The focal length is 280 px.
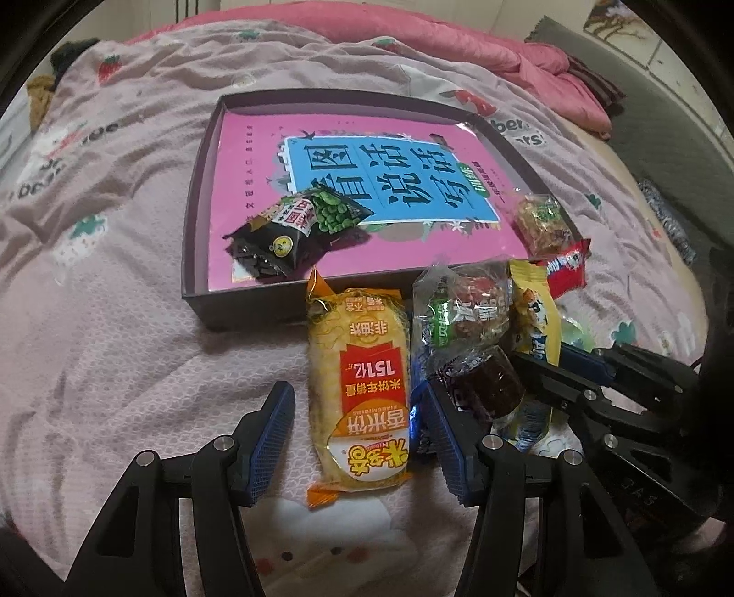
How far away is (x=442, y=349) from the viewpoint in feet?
0.39

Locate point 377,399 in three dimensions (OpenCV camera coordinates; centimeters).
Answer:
(0.6, 3.1, 10.1)

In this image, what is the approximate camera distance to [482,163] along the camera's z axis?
25.2 centimetres

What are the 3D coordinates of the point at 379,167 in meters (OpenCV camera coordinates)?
(0.015, -0.118, 0.207)

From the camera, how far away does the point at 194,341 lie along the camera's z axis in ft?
0.40

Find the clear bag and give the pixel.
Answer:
(464, 322)

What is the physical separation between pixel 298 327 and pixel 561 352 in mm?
141

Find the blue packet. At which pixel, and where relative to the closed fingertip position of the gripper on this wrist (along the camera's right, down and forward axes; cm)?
(415, 413), offset (2.4, 0.8, -1.5)

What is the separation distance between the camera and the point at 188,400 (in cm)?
10.6

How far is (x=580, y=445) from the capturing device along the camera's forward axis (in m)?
0.14

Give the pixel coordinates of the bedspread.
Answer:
(115, 345)

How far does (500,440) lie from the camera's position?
0.07 meters

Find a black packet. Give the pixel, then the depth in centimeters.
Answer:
[298,230], 13.3 centimeters

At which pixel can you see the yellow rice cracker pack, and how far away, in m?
(360, 386), 0.101 m

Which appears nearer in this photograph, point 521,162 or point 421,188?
point 421,188

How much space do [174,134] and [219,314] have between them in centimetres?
20.5

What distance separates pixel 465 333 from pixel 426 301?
0.072 ft

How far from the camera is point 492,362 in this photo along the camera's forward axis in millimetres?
114

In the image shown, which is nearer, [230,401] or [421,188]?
[230,401]

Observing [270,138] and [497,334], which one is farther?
[270,138]

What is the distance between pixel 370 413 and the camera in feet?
0.33

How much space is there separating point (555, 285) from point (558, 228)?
3.07 inches

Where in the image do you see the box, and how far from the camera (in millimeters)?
[195, 257], 121 millimeters
